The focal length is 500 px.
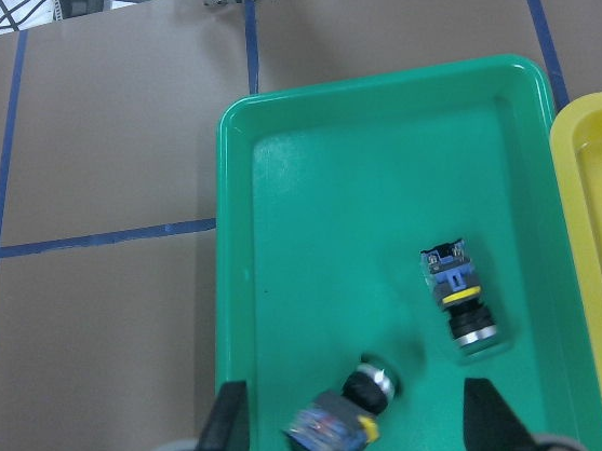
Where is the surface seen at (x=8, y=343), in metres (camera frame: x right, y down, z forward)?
(-0.242, 0.098, 0.422)

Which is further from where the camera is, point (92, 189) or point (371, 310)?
point (92, 189)

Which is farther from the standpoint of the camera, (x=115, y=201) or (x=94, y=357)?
(x=115, y=201)

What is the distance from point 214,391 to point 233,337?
48mm

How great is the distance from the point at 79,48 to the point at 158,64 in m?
0.091

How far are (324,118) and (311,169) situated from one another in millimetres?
44

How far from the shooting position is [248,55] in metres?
0.449

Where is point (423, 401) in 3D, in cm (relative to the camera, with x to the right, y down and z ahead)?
(8.3, 12.0, 33.9)

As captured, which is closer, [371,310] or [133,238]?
[371,310]

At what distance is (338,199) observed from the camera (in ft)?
1.284

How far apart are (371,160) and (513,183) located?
0.352 ft

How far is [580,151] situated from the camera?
0.359 metres

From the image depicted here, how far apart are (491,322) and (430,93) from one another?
0.178 metres

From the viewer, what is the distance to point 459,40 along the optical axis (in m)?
0.408

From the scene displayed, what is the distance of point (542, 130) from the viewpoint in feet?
1.137

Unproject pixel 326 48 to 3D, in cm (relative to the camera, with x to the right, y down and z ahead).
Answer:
(2.2, -15.4, 43.3)

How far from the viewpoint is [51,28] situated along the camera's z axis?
0.512 meters

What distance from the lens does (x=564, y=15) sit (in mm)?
393

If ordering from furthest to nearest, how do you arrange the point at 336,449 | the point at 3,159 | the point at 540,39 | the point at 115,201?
the point at 3,159 → the point at 115,201 → the point at 540,39 → the point at 336,449

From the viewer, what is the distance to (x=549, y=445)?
4.28 inches

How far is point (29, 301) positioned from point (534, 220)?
40.7cm

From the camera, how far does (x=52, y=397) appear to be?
15.77 inches

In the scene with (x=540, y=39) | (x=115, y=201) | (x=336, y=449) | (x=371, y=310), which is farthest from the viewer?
(x=115, y=201)
